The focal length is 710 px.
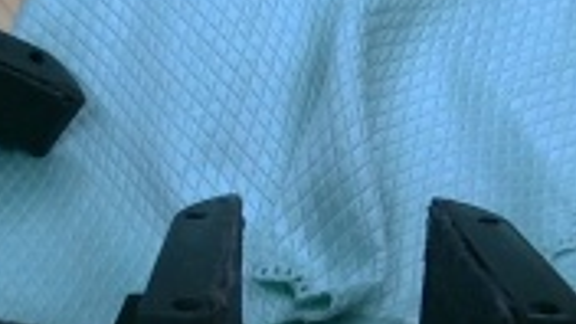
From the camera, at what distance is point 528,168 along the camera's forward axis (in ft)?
0.46

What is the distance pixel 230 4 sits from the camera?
14.4 cm

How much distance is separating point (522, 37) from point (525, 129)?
21 mm

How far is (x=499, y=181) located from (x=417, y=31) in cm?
3.5

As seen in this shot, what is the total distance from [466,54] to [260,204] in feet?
0.18

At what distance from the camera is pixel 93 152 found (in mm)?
148

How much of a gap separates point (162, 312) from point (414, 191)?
0.237 ft

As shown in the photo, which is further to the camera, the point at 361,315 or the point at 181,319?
the point at 361,315

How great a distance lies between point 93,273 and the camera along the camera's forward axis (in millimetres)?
136

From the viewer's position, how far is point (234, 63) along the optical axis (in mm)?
141

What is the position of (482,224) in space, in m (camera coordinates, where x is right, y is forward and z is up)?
(0.025, 0.090, -0.008)

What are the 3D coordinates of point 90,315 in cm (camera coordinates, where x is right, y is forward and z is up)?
(-3.7, 13.1, -2.9)

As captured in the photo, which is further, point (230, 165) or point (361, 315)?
point (230, 165)

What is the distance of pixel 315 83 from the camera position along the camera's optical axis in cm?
14.0

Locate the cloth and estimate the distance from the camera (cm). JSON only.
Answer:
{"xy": [371, 40], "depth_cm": 14.0}

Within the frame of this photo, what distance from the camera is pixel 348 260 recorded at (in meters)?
0.11

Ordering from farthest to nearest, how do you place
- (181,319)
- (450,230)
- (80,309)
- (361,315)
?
(80,309), (361,315), (450,230), (181,319)

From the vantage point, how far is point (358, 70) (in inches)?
5.34
